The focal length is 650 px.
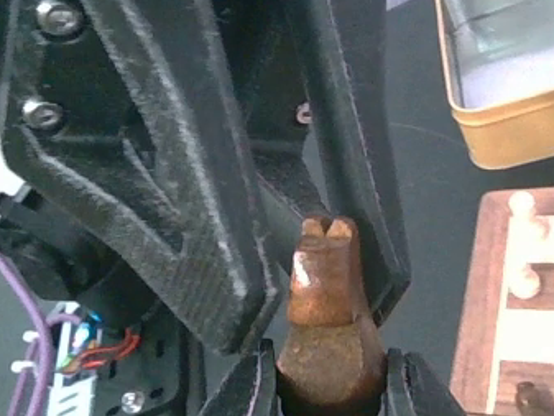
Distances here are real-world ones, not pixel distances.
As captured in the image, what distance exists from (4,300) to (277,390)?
23.67 inches

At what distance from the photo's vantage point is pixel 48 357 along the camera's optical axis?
51.6cm

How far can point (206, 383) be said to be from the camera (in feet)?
1.463

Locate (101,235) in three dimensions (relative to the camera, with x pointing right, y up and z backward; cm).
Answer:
(-3.1, -0.5, -11.5)

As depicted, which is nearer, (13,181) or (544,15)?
(13,181)

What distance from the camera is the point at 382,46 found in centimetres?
11.5

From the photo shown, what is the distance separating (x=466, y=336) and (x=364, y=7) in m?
0.266

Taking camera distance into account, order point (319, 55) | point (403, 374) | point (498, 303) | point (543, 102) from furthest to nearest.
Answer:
point (543, 102) → point (498, 303) → point (319, 55) → point (403, 374)

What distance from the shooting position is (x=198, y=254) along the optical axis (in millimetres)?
91

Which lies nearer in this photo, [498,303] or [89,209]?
[89,209]

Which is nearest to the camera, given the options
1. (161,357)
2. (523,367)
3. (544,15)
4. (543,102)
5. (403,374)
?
(403,374)

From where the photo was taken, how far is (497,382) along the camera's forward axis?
0.321 metres

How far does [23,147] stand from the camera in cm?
12.5

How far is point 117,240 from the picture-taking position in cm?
11.1

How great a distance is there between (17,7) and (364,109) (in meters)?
0.062

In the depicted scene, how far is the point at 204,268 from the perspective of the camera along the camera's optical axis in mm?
90

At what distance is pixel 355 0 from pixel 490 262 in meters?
0.282

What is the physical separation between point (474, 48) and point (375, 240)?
48.4 cm

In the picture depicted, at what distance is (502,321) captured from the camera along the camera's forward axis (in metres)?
0.341

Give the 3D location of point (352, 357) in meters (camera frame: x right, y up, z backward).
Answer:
(0.010, -0.019, -0.084)

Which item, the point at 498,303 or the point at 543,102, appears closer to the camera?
the point at 498,303

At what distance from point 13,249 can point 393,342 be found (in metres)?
0.241

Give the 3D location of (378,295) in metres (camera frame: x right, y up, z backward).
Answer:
(0.016, -0.013, -0.098)
